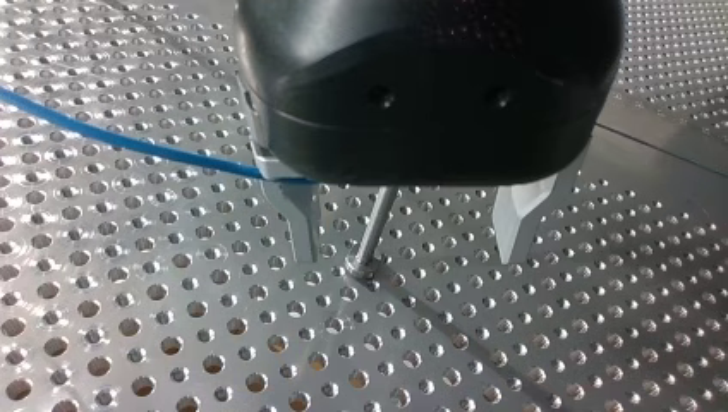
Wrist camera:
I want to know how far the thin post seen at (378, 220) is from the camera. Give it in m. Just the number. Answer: 0.242
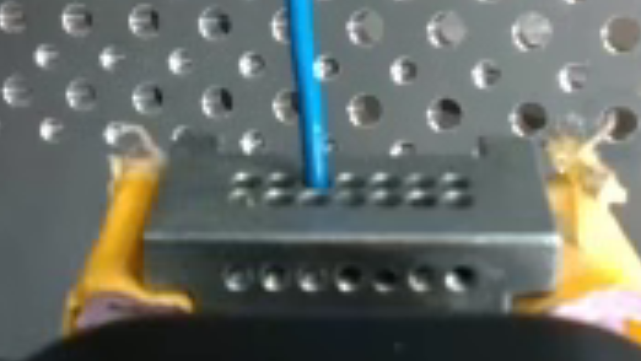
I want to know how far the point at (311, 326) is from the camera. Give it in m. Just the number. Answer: 0.090
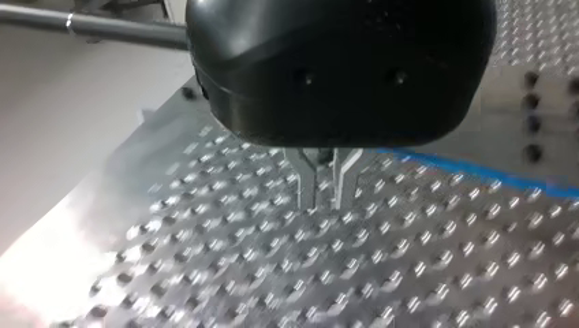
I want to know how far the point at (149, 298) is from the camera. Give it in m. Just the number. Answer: 0.193
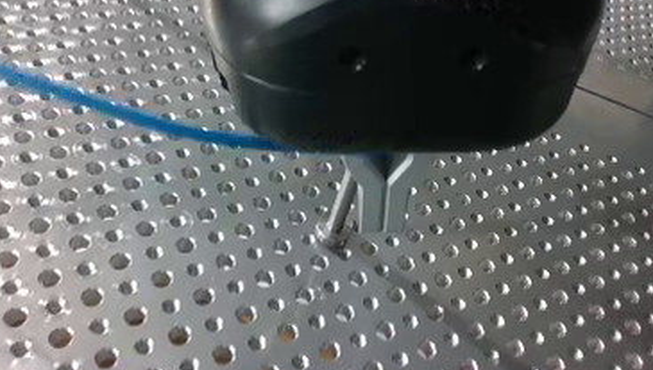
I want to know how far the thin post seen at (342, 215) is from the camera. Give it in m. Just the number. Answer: 0.258
